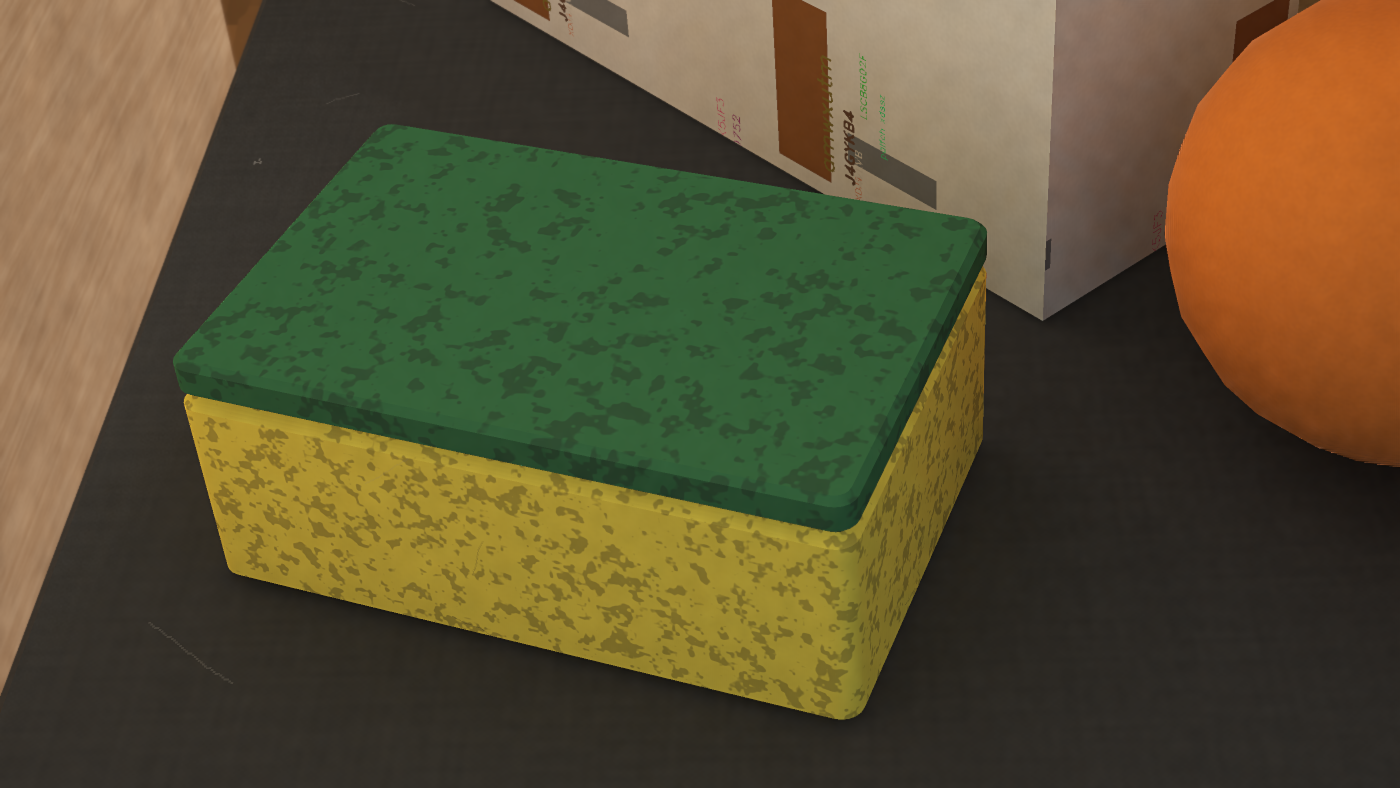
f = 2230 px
Q: Given the sponge near (600, 409) and the spot at (4, 654), return the one farther from the camera.
A: The spot at (4, 654).
Q: What's the distance between the spot at (448, 607) and the sponge near (600, 409)?
A: About 42 mm.
Q: From the camera, how far is the spot at (596, 225)?
A: About 316 mm.
Q: need distance the spot at (4, 654) to the spot at (929, 238)
A: About 924 mm.
Q: Camera distance of the spot at (905, 242)?
A: About 309 mm.
